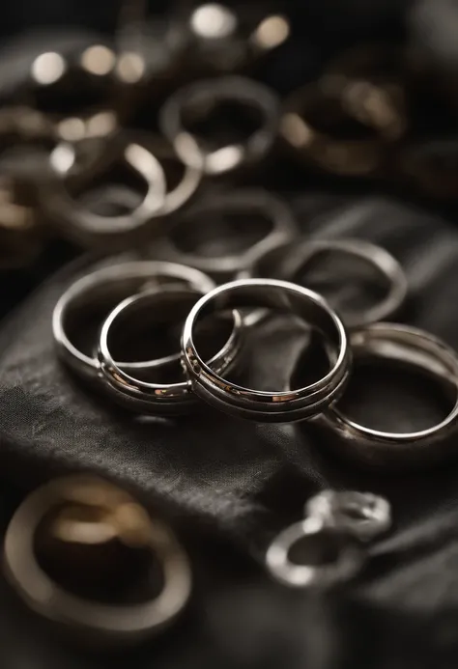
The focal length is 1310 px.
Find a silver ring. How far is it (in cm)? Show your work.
Pixel: (263, 399)
Edges: (184, 331), (348, 372)
Apparent size = √((348 − 184)² + (372 − 331)²) = 169 px
True size ≈ 2.0 cm
Depth = focal length × true size / apparent size = 1310 × 2.0 / 169 = 15.5 cm
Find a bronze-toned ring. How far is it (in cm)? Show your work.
Pixel: (95, 529)
Edges: (17, 510), (178, 612)
Apparent size = √((178 − 17)² + (612 − 510)²) = 191 px
True size ≈ 2.3 cm
Depth = focal length × true size / apparent size = 1310 × 2.3 / 191 = 15.8 cm
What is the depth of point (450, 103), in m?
0.216
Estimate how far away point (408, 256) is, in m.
0.195
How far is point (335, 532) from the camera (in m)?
0.157
